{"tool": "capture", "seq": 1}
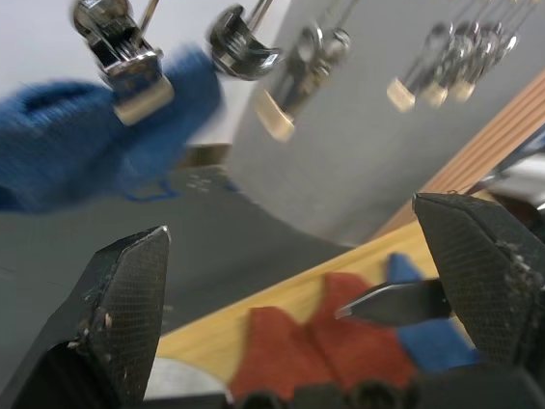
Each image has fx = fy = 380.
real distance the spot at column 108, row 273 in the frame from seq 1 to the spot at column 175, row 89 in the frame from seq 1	10.8 centimetres
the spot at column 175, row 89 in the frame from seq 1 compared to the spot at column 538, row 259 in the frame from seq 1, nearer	the spot at column 538, row 259 in the frame from seq 1
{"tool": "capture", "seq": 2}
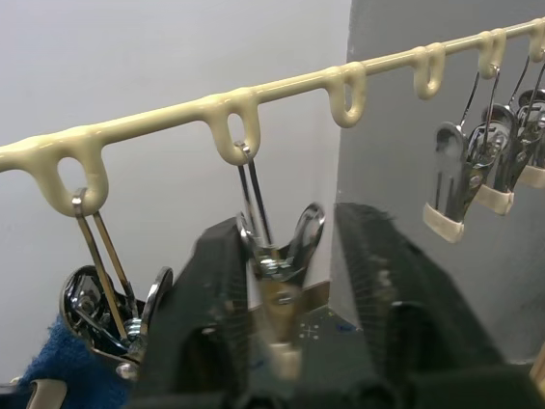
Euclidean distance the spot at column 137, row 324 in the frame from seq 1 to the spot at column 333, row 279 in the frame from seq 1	30.9 centimetres
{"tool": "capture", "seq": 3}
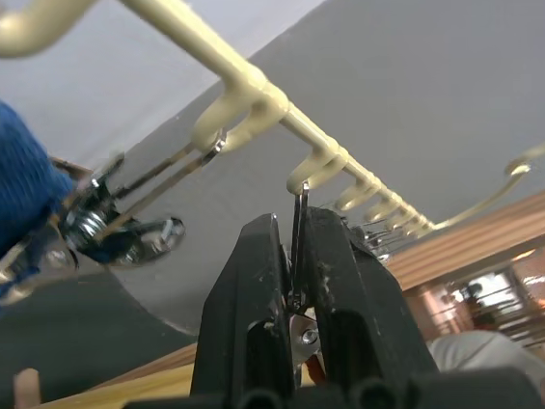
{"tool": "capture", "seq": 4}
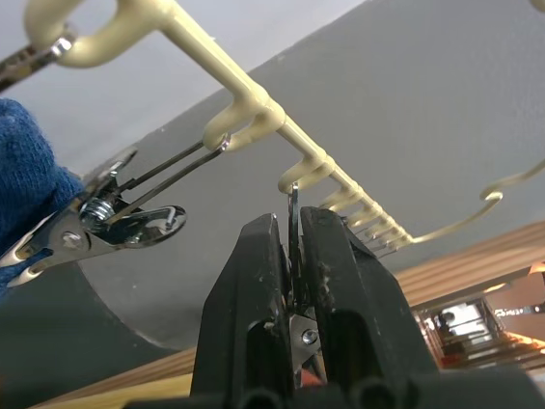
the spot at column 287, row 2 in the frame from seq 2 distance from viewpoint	69.9 centimetres
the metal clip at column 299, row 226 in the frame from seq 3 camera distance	9.0 centimetres
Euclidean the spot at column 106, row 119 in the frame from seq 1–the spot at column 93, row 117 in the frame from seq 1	0.5 centimetres
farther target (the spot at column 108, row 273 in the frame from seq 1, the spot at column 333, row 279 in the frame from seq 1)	the spot at column 333, row 279 in the frame from seq 1
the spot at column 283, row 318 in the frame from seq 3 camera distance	6.6 centimetres
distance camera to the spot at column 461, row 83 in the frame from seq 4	53.8 centimetres
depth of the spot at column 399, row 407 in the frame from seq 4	4.9 centimetres
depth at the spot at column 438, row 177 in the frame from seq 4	57.2 centimetres
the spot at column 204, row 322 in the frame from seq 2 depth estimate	7.0 centimetres
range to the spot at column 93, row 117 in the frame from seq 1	15.1 centimetres
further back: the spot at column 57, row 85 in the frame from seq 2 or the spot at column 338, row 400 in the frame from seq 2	the spot at column 57, row 85 in the frame from seq 2
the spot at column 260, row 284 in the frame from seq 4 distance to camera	7.2 centimetres
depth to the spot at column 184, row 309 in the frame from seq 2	7.2 centimetres
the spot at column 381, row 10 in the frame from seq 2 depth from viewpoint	74.9 centimetres
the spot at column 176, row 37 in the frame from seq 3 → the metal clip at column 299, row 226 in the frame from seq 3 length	4.8 centimetres
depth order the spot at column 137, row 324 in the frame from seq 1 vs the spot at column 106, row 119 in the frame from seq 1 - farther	the spot at column 106, row 119 in the frame from seq 1
